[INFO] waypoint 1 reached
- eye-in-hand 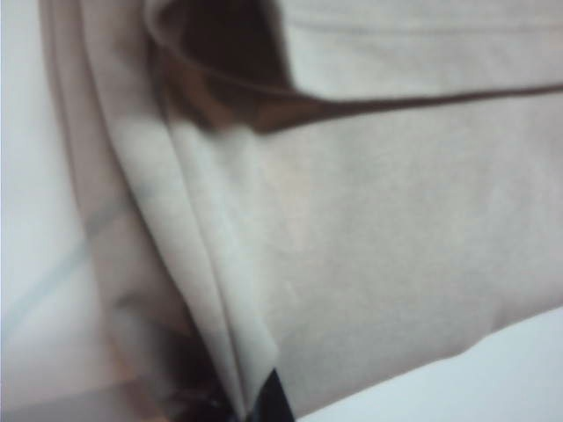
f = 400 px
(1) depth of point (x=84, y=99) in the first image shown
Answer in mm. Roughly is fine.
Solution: Approx. 99 millimeters
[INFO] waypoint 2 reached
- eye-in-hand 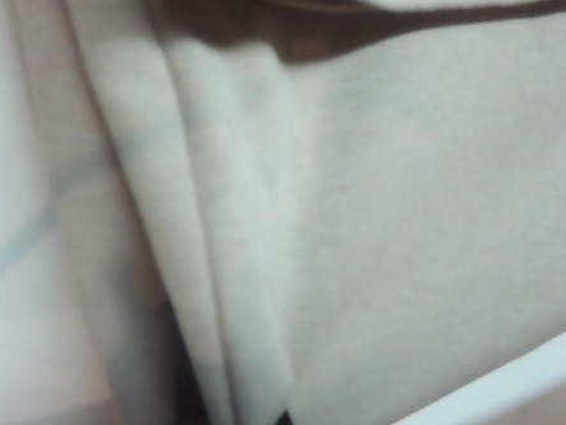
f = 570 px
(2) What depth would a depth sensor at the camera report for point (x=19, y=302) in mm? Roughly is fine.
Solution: Approx. 114 millimeters
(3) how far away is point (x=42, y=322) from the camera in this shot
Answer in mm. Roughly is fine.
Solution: Approx. 116 millimeters
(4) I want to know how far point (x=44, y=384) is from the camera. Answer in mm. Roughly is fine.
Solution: Approx. 117 millimeters
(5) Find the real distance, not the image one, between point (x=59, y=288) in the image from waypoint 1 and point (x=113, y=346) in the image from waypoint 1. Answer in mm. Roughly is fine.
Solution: Approx. 20 millimeters
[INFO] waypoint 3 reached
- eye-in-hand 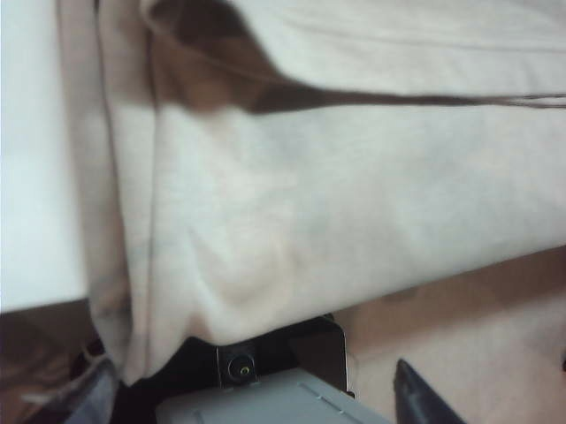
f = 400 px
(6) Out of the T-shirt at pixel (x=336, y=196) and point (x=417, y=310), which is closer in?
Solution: The T-shirt at pixel (x=336, y=196)
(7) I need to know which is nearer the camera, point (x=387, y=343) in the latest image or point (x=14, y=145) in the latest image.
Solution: Point (x=14, y=145) in the latest image
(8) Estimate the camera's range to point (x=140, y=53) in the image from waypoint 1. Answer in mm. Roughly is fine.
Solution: Approx. 102 millimeters
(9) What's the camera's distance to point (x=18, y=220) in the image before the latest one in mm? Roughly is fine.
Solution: Approx. 112 millimeters
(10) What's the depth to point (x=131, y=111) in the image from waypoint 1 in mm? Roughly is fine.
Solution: Approx. 102 millimeters
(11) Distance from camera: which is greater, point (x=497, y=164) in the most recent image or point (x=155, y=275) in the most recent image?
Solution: Point (x=497, y=164) in the most recent image
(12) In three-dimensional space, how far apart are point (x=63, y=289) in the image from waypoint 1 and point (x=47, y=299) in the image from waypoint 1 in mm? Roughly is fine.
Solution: Approx. 4 millimeters
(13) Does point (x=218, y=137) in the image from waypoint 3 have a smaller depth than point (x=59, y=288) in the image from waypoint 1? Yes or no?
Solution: No
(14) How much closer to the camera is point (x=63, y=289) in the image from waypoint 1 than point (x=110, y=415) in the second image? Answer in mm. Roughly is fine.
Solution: 23 millimeters
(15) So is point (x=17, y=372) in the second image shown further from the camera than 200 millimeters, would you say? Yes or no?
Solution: No
